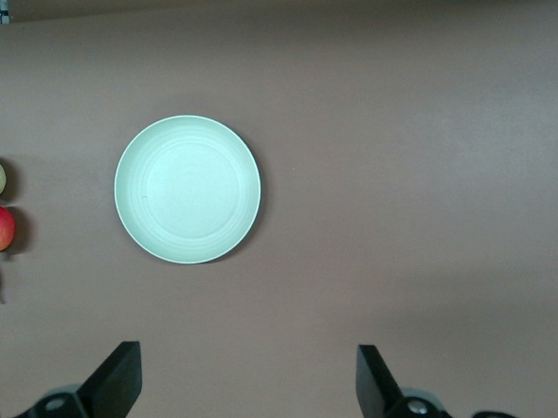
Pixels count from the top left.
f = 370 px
The scene depth at the surface at (145,324) is 590 mm.
The distance separating the surface at (482,324) and the surface at (145,324) is roughly 537 mm.
Looking through the camera, the surface at (257,85) is about 577 mm away.
In this image, the depth of the surface at (16,180) is roughly 595 mm.
Going straight from the surface at (174,312) to the surface at (16,180) covers 339 mm.
Seen from the camera, the surface at (227,42) lies at a depth of 578 mm.
